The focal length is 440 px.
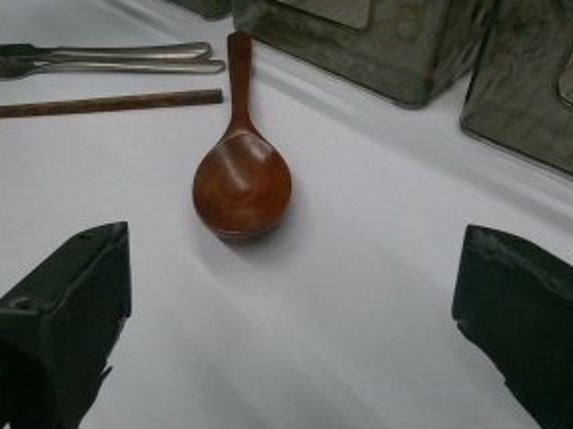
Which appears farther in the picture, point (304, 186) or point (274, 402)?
point (304, 186)

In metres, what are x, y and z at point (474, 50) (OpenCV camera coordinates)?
(0.099, -0.087, 0.238)

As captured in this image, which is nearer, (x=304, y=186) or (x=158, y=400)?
(x=158, y=400)

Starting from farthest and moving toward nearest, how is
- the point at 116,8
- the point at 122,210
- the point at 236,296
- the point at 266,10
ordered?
1. the point at 116,8
2. the point at 266,10
3. the point at 122,210
4. the point at 236,296

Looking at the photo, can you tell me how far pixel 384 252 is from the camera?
6.63 inches

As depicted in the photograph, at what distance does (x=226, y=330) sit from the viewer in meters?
0.147

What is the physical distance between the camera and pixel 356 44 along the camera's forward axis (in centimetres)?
23.0

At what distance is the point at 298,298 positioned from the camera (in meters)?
0.156

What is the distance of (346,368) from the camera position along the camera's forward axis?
0.451 feet

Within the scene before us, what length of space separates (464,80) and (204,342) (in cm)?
19.6

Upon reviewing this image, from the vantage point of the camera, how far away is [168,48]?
0.276 meters

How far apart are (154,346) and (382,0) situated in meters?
0.181

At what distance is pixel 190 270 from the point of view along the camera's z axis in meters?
0.164

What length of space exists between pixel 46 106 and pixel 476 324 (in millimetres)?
252

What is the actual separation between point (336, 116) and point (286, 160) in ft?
0.137

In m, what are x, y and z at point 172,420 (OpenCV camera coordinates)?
(-0.034, 0.061, 0.127)

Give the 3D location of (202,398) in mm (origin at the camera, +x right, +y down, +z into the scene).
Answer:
(-26, 56, 131)

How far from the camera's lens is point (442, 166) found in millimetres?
200

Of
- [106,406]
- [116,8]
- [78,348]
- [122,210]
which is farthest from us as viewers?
[116,8]

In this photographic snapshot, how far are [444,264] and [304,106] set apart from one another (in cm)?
11.5

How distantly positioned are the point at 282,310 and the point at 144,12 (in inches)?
11.24

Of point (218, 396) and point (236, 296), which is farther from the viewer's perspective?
point (236, 296)

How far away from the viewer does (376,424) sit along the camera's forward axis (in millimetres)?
126
